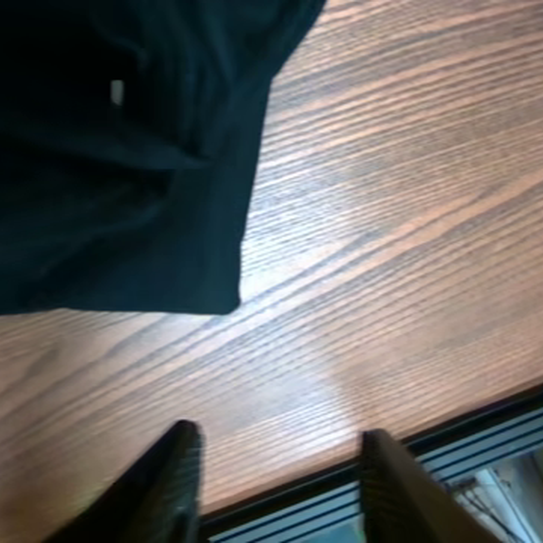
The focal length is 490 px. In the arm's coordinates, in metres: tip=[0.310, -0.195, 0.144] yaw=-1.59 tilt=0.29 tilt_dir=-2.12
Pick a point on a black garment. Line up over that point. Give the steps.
Black garment: at (8, 195)
Where the gripper would land: (198, 161)
Offset right in the picture ≈ -0.079 m
Offset up in the picture ≈ -0.008 m
Picture right, in the arm's axes = (cos(yaw), sin(yaw)) = (cos(-1.59), sin(-1.59)) = (-0.019, -1.000)
Picture up, in the arm's axes = (-sin(yaw), cos(yaw)) = (1.000, -0.019)
Move = offset right × picture right + offset up × picture up = -0.079 × (-0.019, -1.000) + (-0.008) × (1.000, -0.019) = (-0.006, 0.079) m
Target = tip + move = (0.310, -0.195) + (-0.006, 0.079) = (0.304, -0.116) m
Distance to move = √((-0.006)² + 0.079²) = 0.079 m
Already lined up (within 0.02 m)? 0.079 ≥ 0.02, so no
